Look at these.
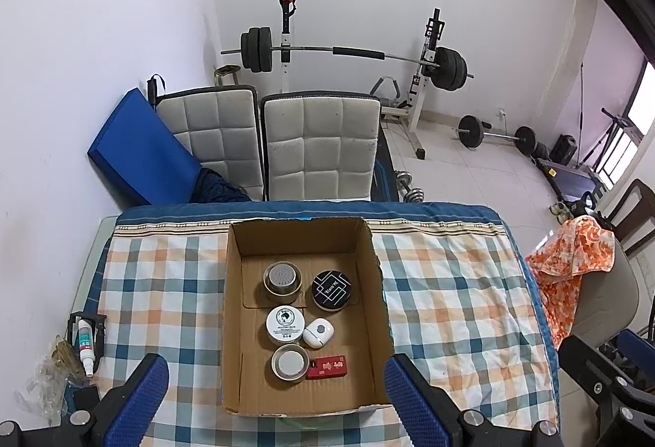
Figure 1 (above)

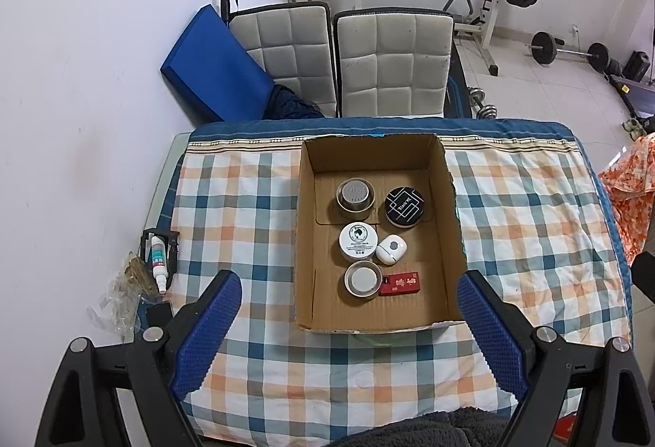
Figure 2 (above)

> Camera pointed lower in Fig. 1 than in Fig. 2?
No.
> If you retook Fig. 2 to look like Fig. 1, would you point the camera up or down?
Up.
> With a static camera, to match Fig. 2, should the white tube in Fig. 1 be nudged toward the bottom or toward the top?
Toward the top.
